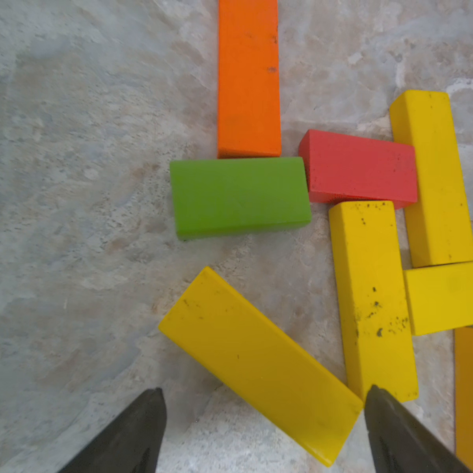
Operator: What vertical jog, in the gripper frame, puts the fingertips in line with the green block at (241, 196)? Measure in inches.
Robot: up 2.2
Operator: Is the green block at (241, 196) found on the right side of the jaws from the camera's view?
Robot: no
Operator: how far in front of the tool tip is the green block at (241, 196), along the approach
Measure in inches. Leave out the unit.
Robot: 1.9
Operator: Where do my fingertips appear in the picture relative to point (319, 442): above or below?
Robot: above
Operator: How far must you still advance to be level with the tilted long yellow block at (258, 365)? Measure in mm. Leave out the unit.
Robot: 11
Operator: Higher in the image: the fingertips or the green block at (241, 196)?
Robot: the green block at (241, 196)
